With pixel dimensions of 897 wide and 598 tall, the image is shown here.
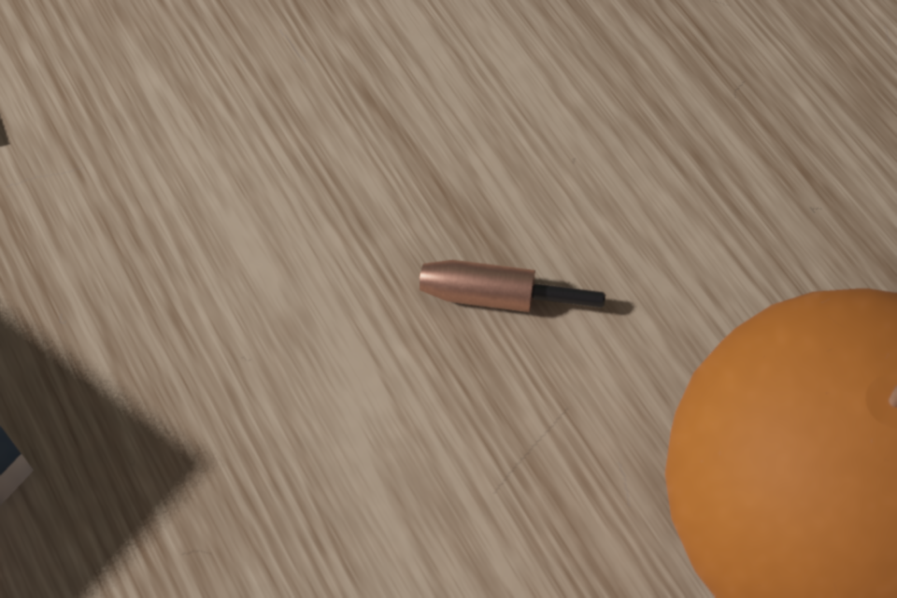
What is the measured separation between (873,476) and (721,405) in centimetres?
3.3

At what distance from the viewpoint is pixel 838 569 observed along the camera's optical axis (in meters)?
0.267

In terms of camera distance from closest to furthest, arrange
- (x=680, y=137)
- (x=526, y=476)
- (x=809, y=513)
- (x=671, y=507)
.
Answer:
(x=809, y=513), (x=671, y=507), (x=526, y=476), (x=680, y=137)

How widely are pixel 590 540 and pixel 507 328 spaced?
58 millimetres

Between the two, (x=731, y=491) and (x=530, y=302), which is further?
(x=530, y=302)

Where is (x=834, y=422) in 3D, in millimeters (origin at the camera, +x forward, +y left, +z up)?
(269, -71, -23)

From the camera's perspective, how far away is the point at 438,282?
0.357 m

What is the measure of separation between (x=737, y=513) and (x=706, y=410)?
22 millimetres

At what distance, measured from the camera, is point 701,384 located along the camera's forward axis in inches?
11.59

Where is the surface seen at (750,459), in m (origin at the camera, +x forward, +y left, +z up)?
(0.275, -0.057, -0.030)

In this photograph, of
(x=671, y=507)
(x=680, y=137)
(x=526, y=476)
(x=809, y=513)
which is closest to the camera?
(x=809, y=513)

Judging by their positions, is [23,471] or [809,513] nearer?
[809,513]

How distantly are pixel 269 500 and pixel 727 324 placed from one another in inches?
4.69

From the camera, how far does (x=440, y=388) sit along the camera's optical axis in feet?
1.157

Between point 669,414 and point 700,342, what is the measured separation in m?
0.021

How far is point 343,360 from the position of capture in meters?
0.357

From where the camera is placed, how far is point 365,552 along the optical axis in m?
0.333

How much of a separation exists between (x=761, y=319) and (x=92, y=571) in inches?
6.33

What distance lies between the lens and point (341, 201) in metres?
0.380

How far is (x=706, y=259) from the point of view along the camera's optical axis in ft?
1.206

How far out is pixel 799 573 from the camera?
0.270 meters

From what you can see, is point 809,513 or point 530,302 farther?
point 530,302

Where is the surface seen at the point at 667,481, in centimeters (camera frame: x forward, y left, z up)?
(30.4, -4.6, -3.8)
